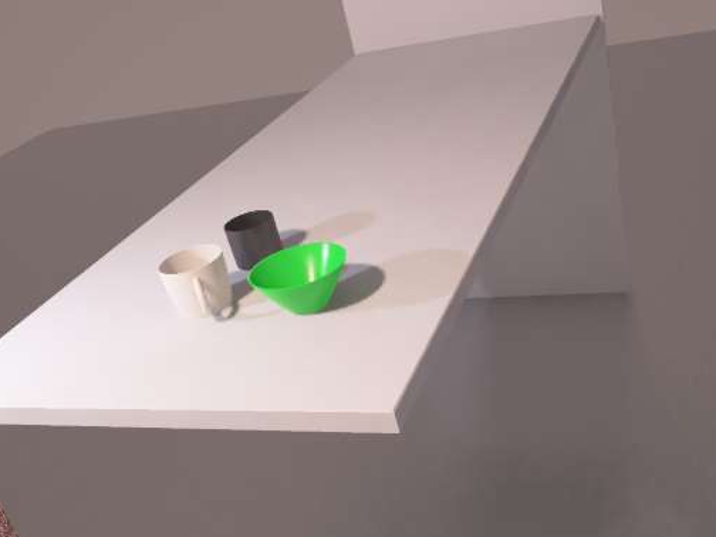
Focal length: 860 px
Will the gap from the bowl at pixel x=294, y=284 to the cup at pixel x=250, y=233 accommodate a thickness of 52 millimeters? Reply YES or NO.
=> YES.
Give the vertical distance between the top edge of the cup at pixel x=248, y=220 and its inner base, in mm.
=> ~56 millimeters.
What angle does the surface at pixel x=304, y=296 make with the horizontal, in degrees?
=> ~57°.
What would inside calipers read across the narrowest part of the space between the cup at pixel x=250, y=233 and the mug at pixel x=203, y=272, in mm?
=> ~60 millimeters.
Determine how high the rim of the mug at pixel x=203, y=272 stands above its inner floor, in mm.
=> ~69 millimeters.
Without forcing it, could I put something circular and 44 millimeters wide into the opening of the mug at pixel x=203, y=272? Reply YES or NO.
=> YES.
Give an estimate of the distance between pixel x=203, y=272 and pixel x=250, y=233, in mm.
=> ~135 millimeters.
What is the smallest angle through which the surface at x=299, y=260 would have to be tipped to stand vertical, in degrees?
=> ~32°.
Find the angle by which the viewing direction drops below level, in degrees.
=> ~24°.
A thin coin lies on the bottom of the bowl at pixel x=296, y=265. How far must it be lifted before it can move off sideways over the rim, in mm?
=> ~57 millimeters.
